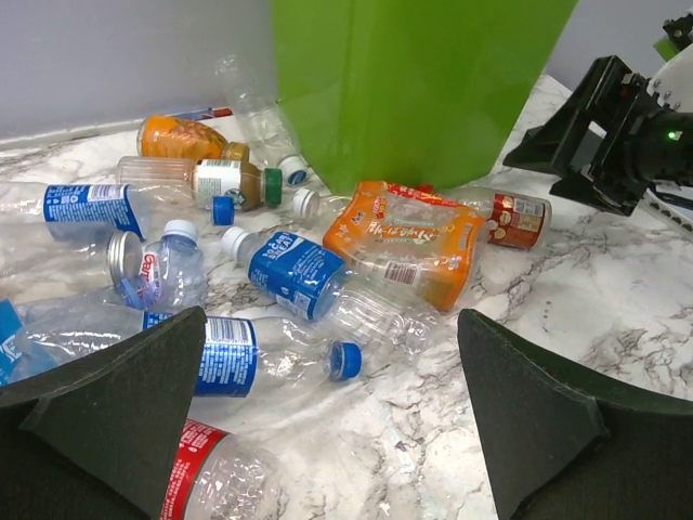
Q: How far should I advance the hand so its fingertips are level with the spot at pixel [406, 244]?
A: 0.194 meters
Q: How far away from the fingertips is the blue-labelled bottle at pixel [298, 271]?
A: 0.216 meters
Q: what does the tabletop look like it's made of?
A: it looks like white marble with grey veins, though it could just be a printed surface.
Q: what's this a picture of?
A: it's a robot's view of empty bottles, cans and packaging lying on a marble-patterned surface in front of a green container.
Q: Horizontally speaking, is the spot at pixel [406, 244] right of the tool tip?
A: Yes
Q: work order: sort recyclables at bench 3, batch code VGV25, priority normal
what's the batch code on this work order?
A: the batch code is VGV25.
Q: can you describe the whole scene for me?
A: a bunch of empty plastic bottles, a few cans and an orange wrapper are scattered over a white marble-look surface. a big green bin-like object stands behind them against a pale wall. dark gripper fingers poke in from the bottom, and another black gripper is visible at the upper right.
